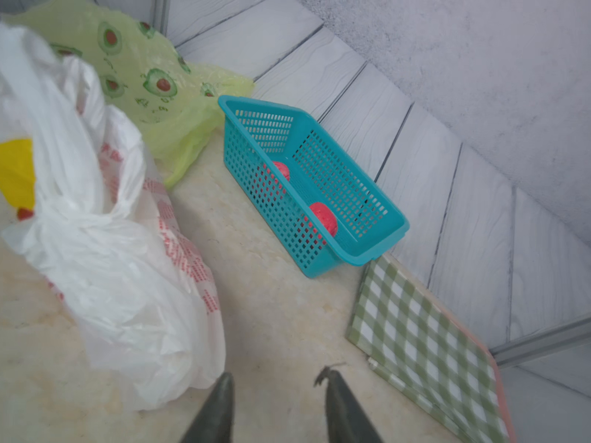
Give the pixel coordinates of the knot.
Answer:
(89, 216)

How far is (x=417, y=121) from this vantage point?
52.4 cm

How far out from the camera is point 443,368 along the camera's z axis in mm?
419

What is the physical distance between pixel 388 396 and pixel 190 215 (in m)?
0.366

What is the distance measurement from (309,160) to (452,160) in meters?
0.284

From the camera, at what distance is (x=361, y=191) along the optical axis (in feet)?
1.676

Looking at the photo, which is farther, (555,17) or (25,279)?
(555,17)

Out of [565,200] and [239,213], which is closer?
[239,213]

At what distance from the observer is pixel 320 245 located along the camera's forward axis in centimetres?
34.2

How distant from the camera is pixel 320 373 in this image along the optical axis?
30.9cm

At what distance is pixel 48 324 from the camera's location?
19.9 cm

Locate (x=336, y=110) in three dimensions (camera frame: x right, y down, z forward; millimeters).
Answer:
(89, -228, 568)

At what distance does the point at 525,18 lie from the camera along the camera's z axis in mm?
424

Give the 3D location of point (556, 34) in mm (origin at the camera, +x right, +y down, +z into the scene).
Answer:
(393, -262, 412)

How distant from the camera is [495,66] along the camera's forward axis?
1.514ft

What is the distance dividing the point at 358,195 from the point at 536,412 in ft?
1.578

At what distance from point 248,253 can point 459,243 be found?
0.448 metres

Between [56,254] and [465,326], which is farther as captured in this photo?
[465,326]
